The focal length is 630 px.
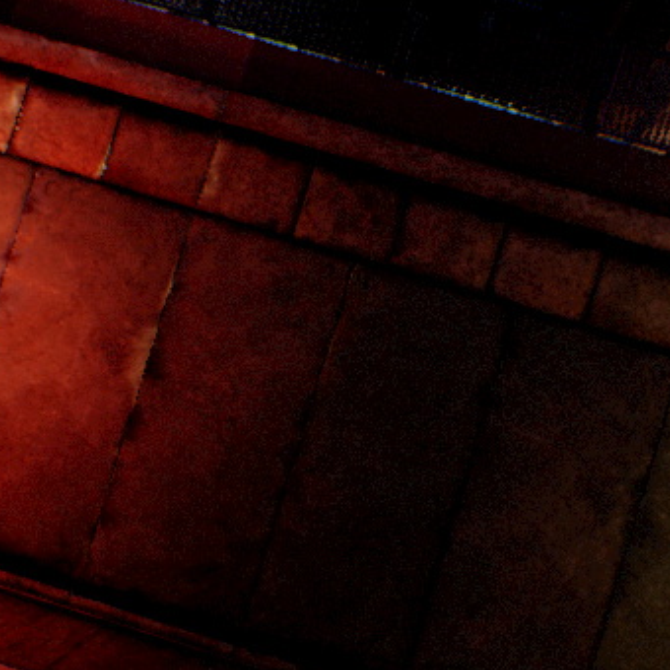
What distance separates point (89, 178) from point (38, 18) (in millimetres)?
2254

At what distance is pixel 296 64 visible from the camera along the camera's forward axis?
812 cm

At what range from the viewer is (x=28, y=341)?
26.1 feet

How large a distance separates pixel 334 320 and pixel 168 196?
2496 mm

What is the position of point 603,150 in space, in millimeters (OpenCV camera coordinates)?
(3312, -2238, 7618)

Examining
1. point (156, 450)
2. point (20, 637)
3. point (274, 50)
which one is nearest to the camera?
point (20, 637)

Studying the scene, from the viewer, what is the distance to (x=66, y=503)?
25.2 ft

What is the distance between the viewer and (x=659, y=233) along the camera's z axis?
279 inches

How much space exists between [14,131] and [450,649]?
26.6 feet

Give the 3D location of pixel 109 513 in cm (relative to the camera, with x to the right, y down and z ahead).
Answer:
(-265, 214, 762)

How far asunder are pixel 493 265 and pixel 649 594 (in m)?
4.26

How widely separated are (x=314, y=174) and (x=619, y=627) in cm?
643

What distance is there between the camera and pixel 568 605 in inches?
274

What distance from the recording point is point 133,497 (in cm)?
761

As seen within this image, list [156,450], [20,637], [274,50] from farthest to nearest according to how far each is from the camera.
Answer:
1. [274,50]
2. [156,450]
3. [20,637]

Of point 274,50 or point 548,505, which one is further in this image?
point 274,50

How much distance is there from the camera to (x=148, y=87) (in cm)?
788

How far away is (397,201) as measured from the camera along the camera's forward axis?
7606mm

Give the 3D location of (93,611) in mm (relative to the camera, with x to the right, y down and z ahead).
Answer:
(-2772, 3231, 7379)

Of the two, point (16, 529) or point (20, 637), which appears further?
point (16, 529)

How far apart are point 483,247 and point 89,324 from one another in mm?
4816

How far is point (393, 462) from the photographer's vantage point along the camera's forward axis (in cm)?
735
